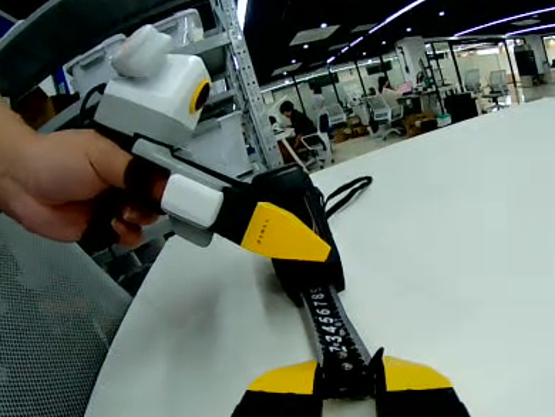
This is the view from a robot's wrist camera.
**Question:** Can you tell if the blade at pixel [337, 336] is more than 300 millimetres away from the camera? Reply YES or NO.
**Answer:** NO

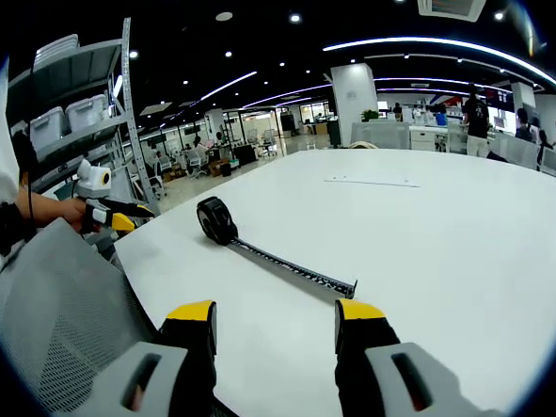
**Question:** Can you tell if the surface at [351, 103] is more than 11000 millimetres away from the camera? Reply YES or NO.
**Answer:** NO

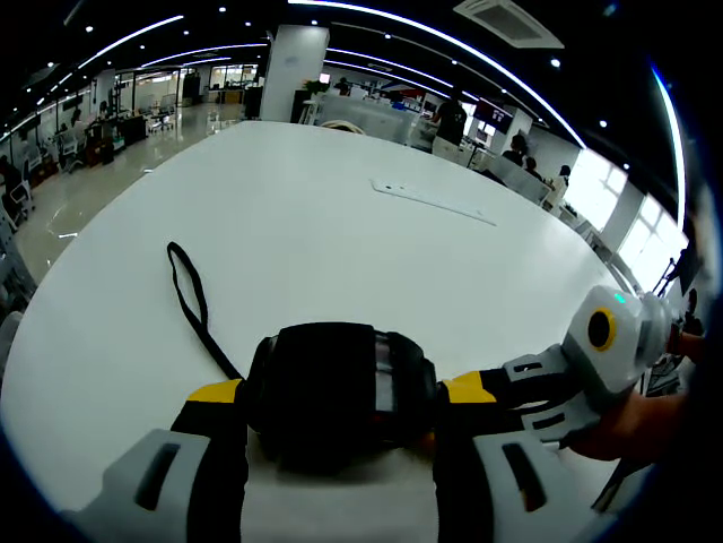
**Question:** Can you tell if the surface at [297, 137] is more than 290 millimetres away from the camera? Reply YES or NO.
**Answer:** YES

